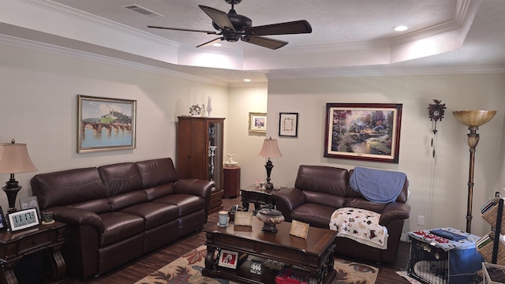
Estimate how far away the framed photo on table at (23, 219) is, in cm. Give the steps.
Endpoints: (8, 223), (38, 216)
True size ≈ 27.4 cm
Size in pixels = √((38 - 8)² + (223 - 216)²) = 31 px
Focal length ≈ 330 px
Depth = focal length × true size / size in pixels = 330 × 27.4 / 31 = 291.7 cm
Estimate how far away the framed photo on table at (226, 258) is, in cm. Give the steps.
Endpoints: (219, 257), (237, 261)
True size ≈ 19.5 cm
Size in pixels = √((237 - 219)² + (261 - 257)²) = 18 px
Depth = focal length × true size / size in pixels = 330 × 19.5 / 18 = 357.5 cm
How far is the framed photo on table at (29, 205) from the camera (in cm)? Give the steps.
Endpoints: (35, 195), (40, 219)
True size ≈ 22.8 cm
Size in pixels = √((40 - 35)² + (219 - 195)²) = 25 px
Depth = focal length × true size / size in pixels = 330 × 22.8 / 25 = 301.0 cm
